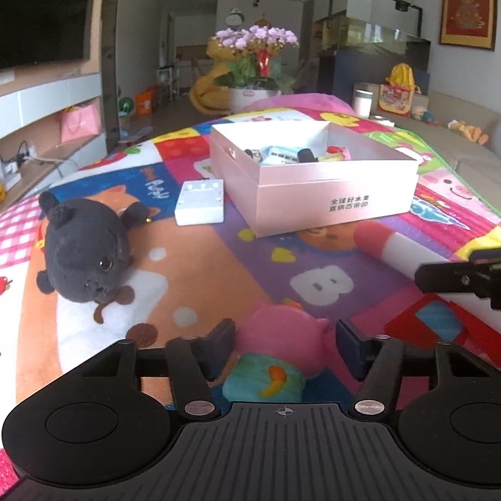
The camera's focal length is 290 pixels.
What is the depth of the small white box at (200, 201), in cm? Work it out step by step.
Actual span: about 4.9 cm
Edge pixels: (176, 203), (224, 201)
Apparent span = sqrt((224 - 176)^2 + (203 - 201)^2) = 48 px
Distance from the camera = focal length * actual span / apparent span = 290 * 4.9 / 48 = 29.6 cm
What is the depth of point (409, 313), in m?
0.202
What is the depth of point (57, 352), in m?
0.143
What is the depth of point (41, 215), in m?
0.273
